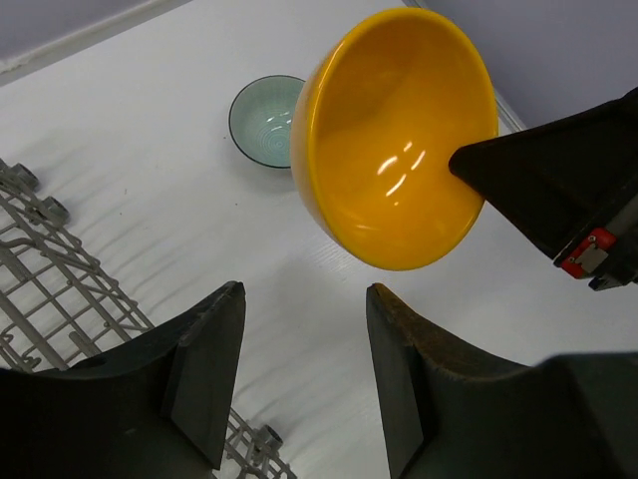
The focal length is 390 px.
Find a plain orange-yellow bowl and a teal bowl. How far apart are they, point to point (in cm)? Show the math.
Plain orange-yellow bowl: pixel (400, 95), depth ~ 20.6 cm
Teal bowl: pixel (260, 117), depth ~ 44.7 cm
Offset across the image ~ 13.1 cm
Depth offset = 44.7 - 20.6 = 24.1 cm
Distance = sqrt(offset across the image**2 + depth offset**2) = sqrt(13.1**2 + 24.1**2) = 27.4 cm
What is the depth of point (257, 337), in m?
0.417
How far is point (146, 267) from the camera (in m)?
0.422
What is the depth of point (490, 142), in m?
0.190
